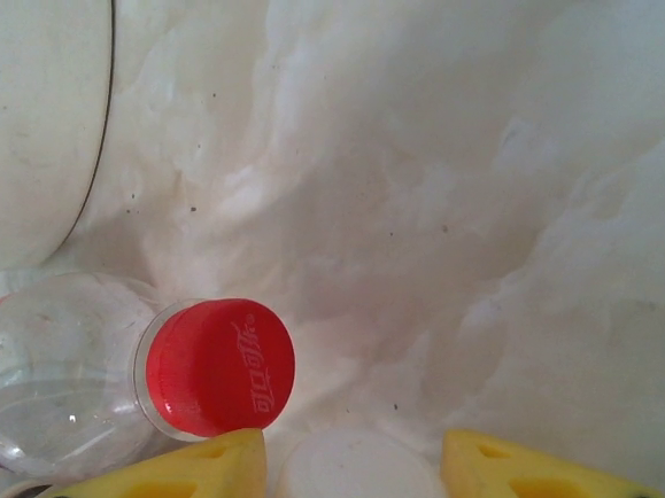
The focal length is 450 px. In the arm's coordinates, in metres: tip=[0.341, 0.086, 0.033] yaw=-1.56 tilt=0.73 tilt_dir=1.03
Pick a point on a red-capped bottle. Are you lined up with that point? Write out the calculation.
Red-capped bottle: pixel (218, 367)
Spot straight below the gripper: (354, 450)
Offset right in the picture ≈ -0.020 m
Offset up in the picture ≈ 0.018 m
Picture right, in the arm's axes = (cos(yaw), sin(yaw)) = (cos(-1.56), sin(-1.56)) = (0.011, -1.000)
Picture up, in the arm's axes = (-sin(yaw), cos(yaw)) = (1.000, 0.011)
Move = offset right * picture right + offset up * picture up = -0.020 * (0.011, -1.000) + 0.018 * (1.000, 0.011) = (0.018, 0.020) m
New position = tip + move = (0.341, 0.086) + (0.018, 0.020) = (0.359, 0.106) m
Length of the move = sqrt(0.018^2 + 0.020^2) = 0.027 m
Lined up (within 0.02 m)? 0.027 >= 0.02, so no
